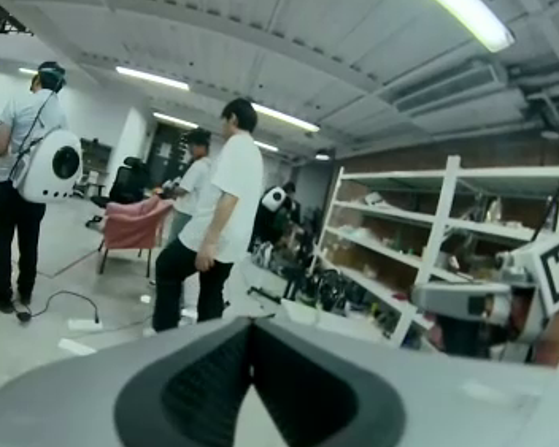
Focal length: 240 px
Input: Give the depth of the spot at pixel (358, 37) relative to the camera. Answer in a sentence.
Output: The depth of the spot at pixel (358, 37) is 6.4 feet.
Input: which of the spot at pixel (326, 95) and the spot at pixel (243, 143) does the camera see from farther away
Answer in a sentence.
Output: Between the spot at pixel (326, 95) and the spot at pixel (243, 143), the one lying at greater depth is the spot at pixel (326, 95).
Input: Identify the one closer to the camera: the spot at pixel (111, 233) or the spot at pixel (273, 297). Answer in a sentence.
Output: Looking at the spot at pixel (111, 233) and the spot at pixel (273, 297), the camera sits closer to the spot at pixel (111, 233).
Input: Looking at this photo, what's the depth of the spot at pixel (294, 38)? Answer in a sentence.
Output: Judging by eye, the spot at pixel (294, 38) is 7.2 feet from the camera.
